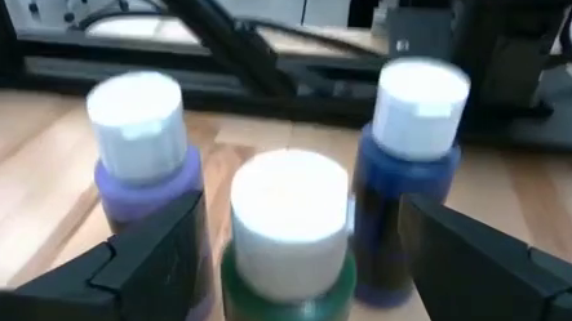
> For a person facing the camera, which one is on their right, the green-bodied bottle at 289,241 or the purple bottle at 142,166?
the purple bottle
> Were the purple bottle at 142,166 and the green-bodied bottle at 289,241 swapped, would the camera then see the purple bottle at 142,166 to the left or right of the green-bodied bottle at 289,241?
right
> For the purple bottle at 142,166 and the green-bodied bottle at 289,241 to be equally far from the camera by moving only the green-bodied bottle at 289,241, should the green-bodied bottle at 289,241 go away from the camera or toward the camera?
away from the camera
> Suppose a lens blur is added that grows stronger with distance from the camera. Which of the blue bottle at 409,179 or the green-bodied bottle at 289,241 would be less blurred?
the green-bodied bottle
